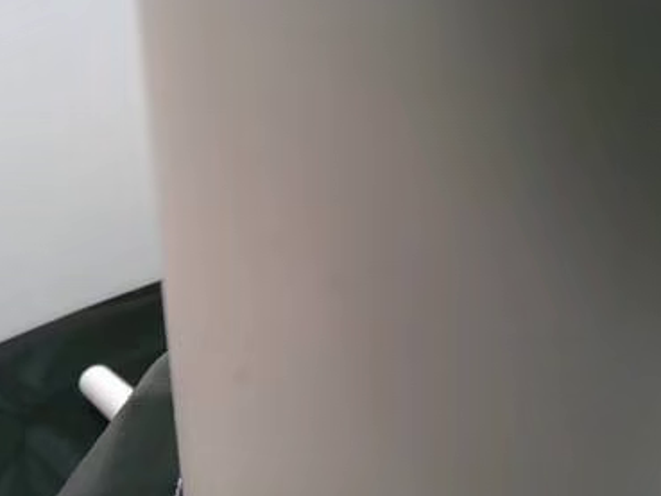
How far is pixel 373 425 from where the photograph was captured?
0.174 feet

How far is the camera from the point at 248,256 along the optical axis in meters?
0.053

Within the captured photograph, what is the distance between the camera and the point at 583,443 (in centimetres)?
5.3

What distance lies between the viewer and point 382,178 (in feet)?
0.151

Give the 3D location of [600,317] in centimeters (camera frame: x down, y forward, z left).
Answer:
(0.5, 4.8, -1.8)

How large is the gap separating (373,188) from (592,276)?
15mm

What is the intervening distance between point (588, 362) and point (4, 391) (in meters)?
0.531

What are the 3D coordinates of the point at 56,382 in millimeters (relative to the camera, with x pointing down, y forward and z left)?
(99, 520, 202)

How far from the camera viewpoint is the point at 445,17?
42 millimetres

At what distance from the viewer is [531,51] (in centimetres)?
4.2

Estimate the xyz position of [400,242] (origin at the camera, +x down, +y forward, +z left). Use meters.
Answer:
(0.000, 0.047, -0.004)

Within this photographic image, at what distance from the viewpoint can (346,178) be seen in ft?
0.154

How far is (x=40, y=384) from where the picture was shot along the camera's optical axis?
516mm

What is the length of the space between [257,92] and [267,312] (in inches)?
0.63

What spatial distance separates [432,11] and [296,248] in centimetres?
1.8

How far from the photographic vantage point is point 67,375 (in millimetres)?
527
